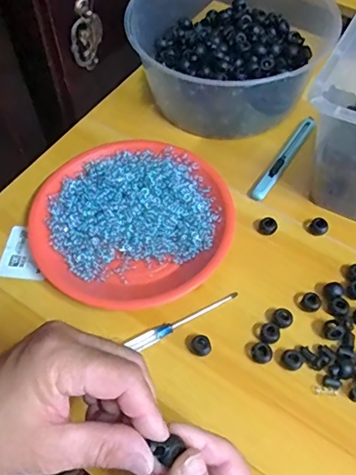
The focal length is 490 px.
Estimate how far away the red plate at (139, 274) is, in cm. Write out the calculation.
Opposite edges: (27, 224), (236, 224)
Physical span across the view ≈ 21.2 cm
Span in pixels = 236 - 27 = 209 px
Depth = focal length * physical span / span in pixels = 490 * 21.2 / 209 = 49.7 cm
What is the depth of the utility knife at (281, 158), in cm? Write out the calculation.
Opposite edges: (313, 119), (253, 199)
Physical span across the view ≈ 11.2 cm
Span in pixels = sqrt((313 - 253)^2 + (199 - 119)^2) = 100 px
Depth = focal length * physical span / span in pixels = 490 * 11.2 / 100 = 54.9 cm
